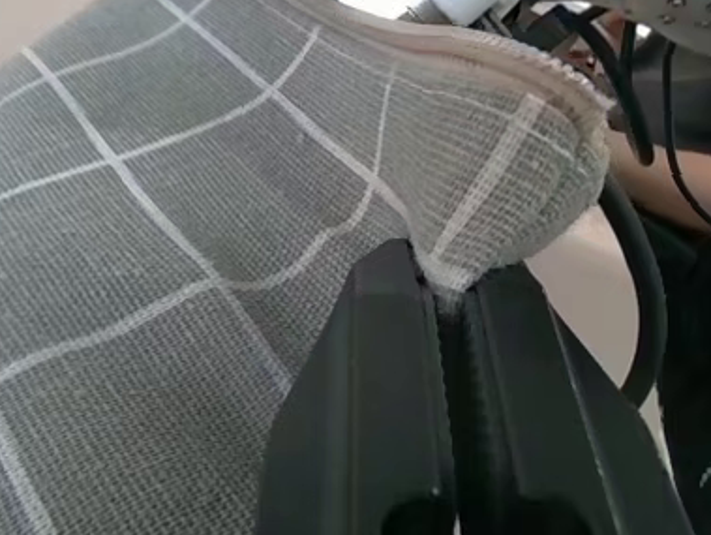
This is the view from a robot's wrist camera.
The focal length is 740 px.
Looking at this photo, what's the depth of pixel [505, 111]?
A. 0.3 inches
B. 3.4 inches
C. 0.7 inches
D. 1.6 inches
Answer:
B.
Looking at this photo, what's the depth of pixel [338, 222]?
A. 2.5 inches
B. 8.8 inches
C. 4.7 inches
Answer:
C.
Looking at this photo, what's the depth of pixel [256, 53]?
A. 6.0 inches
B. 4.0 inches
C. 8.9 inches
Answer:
A.
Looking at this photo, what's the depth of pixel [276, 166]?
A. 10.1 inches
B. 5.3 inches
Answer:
B.
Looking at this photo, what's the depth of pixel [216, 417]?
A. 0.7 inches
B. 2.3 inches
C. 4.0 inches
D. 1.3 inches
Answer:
C.
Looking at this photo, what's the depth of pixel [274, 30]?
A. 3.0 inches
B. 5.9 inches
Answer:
B.
